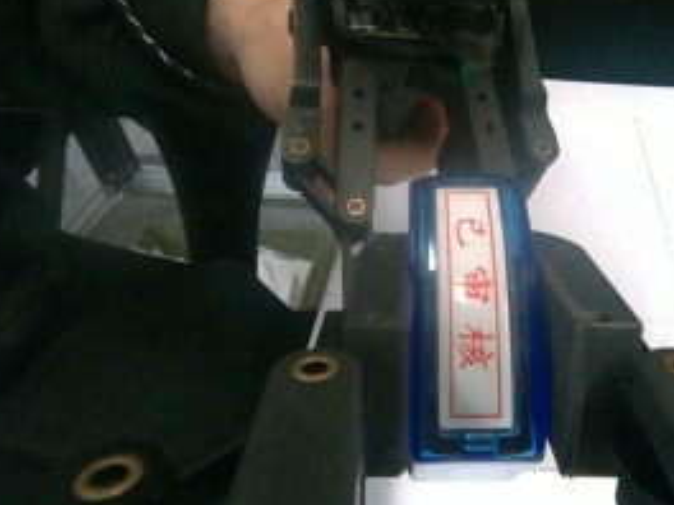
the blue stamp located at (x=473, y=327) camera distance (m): 0.085
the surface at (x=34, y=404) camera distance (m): 0.311
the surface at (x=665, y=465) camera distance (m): 0.056
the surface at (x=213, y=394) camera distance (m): 0.321
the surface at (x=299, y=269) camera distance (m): 1.224
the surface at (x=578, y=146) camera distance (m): 0.384
